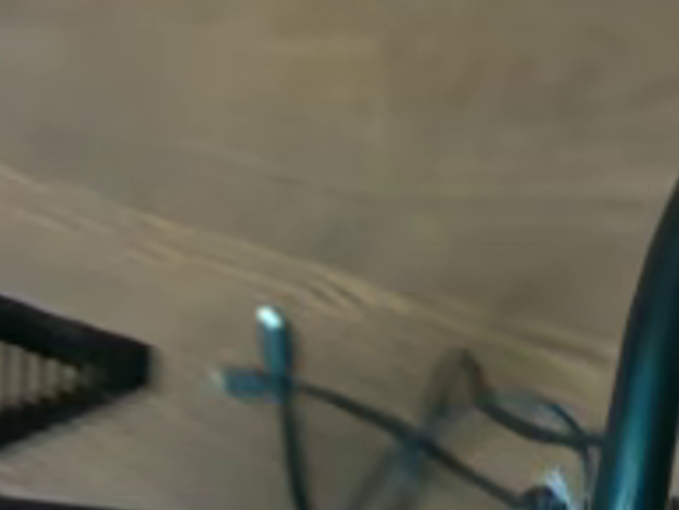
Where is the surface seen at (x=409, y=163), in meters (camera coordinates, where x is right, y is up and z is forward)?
(0.036, 0.046, 0.578)

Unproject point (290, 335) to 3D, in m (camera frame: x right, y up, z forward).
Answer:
(-0.021, -0.040, 0.610)

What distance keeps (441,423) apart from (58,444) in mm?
276

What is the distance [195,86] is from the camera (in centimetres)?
71.2

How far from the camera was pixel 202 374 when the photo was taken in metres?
0.648

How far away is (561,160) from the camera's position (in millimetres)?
513

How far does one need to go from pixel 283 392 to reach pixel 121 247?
16.9 cm

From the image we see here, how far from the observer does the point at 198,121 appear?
27.60 inches

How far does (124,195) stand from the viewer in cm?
73.4

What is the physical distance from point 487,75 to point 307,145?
0.119 m

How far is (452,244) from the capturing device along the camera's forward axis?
54.8 cm

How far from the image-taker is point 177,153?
70.7cm

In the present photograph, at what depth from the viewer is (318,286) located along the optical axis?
1.979ft

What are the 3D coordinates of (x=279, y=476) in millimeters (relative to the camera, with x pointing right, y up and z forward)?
(-24, -106, 593)

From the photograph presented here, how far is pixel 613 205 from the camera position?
1.599ft
